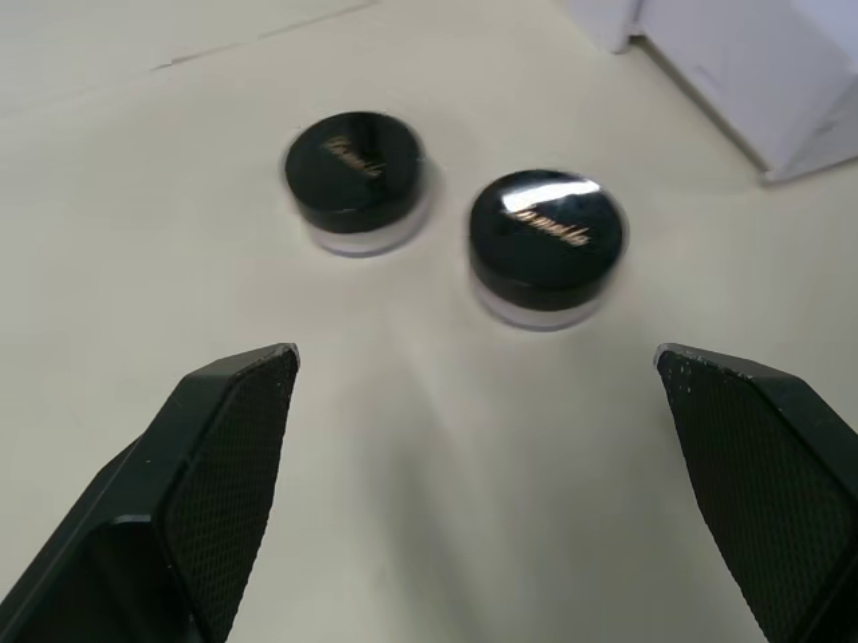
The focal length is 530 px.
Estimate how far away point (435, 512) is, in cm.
14.8
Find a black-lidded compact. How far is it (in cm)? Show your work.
Location: (546, 227)
Edges: (547, 170), (547, 330)
Size in the image = 330 - 170 = 160 px
Physical size ≈ 5.5 cm
Distance from the camera = focal length × physical size / size in the image = 530 × 5.5 / 160 = 18.2 cm
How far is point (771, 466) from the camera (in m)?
0.068
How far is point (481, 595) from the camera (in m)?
0.134
